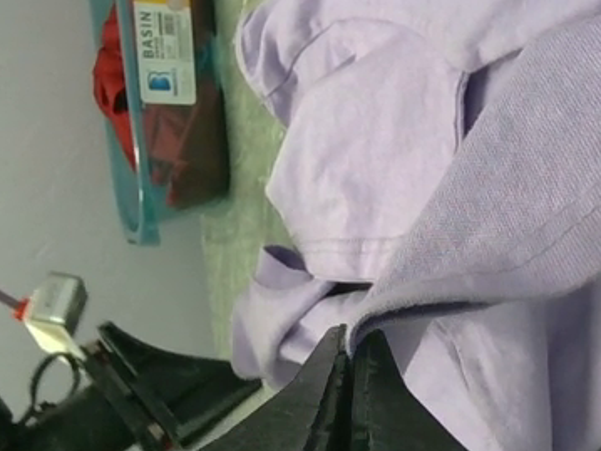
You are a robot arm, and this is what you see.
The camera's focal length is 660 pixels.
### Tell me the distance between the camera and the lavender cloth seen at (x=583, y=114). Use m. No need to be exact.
0.14

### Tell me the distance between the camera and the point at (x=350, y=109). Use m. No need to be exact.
0.31

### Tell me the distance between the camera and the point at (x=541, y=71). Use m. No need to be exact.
0.14

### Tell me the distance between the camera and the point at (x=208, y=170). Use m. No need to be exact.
0.62

